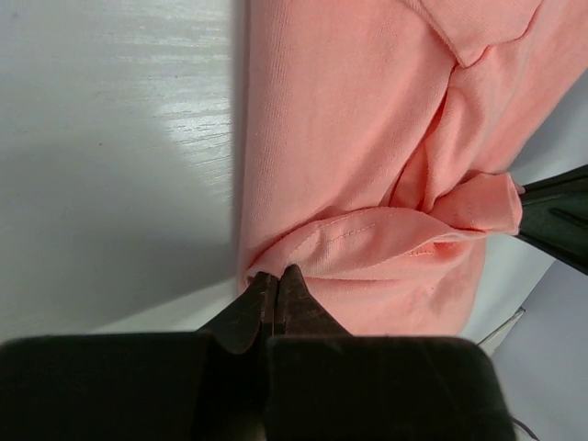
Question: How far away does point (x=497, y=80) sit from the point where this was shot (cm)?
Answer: Around 15 cm.

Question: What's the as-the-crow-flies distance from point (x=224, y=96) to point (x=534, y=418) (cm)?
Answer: Around 101 cm, point to point.

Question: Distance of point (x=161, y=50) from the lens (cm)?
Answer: Around 8 cm.

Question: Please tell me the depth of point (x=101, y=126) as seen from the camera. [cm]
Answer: The camera is 8 cm from point (x=101, y=126).

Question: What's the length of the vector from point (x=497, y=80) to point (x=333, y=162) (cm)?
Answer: ~9 cm

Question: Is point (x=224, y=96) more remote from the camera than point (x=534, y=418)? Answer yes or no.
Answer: no

